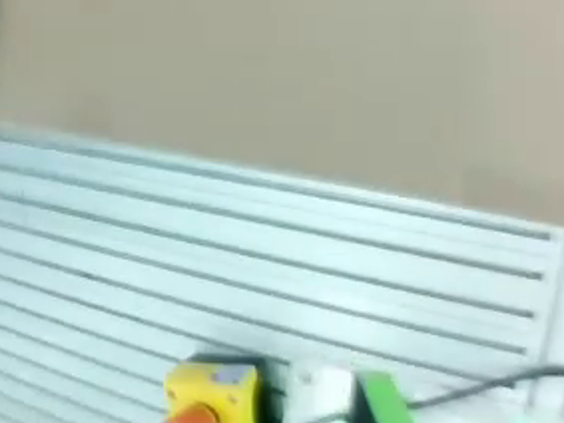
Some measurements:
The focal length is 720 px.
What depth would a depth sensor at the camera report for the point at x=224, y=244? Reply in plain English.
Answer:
Estimated at 597 millimeters.
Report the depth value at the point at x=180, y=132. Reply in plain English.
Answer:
Depth: 431 millimeters.
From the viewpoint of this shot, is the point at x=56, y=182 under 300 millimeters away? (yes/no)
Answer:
No
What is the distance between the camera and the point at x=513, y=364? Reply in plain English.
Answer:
Roughly 530 millimeters from the viewpoint.
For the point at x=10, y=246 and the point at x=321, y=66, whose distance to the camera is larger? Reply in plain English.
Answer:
the point at x=10, y=246
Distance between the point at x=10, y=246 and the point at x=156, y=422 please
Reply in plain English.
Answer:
Best guess: 228 millimeters.
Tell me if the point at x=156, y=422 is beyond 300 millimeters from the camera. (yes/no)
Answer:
Yes
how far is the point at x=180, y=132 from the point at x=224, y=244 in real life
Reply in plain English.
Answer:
I'd say 183 millimeters.
